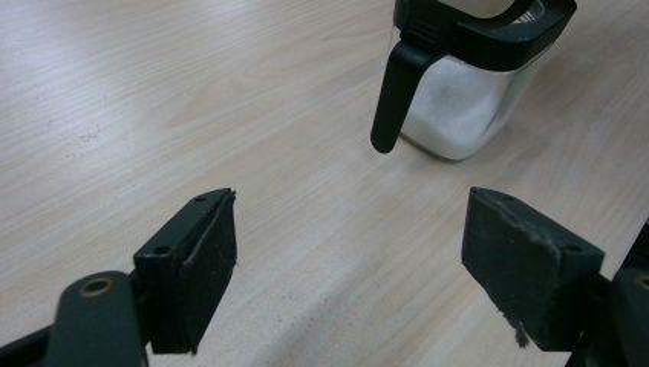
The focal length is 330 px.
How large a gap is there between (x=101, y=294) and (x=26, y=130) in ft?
0.73

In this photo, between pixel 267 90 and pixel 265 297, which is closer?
pixel 265 297

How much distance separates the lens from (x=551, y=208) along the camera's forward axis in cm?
18.9

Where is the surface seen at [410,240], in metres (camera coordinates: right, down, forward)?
(0.045, 0.030, 0.173)

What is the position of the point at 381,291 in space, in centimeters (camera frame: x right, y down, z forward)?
(2.7, 5.1, 15.7)

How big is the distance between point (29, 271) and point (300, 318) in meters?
0.13

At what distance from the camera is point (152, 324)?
0.07 meters

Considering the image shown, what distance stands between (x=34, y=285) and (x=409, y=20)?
0.695ft

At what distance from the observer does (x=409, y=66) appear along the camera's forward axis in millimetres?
153

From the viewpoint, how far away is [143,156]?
204 millimetres

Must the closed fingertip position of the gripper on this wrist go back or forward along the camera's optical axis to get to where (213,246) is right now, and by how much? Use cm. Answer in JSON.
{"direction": "back", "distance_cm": 3.0}

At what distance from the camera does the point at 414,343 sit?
0.469ft

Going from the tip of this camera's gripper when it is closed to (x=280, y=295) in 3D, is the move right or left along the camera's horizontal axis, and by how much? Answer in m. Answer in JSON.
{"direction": "left", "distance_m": 0.030}

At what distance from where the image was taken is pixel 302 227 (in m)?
0.18

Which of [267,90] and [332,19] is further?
[332,19]

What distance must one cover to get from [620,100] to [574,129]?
0.06m

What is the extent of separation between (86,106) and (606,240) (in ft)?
1.10

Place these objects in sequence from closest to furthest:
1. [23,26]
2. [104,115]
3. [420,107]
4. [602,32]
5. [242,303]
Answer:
[242,303] < [420,107] < [104,115] < [23,26] < [602,32]

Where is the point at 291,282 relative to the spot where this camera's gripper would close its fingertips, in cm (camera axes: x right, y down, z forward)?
(-2.5, 3.9, 4.5)

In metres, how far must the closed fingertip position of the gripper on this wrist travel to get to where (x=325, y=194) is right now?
0.08

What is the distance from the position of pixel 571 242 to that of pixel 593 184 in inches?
6.86

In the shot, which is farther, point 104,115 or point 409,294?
point 104,115

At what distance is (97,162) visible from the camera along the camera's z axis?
20.0cm

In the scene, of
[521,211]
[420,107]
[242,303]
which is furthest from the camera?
[420,107]

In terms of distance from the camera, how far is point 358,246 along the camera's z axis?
0.17 metres

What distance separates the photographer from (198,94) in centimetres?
24.3

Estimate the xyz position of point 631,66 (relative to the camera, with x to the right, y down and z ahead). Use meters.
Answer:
(0.264, -0.101, 0.284)
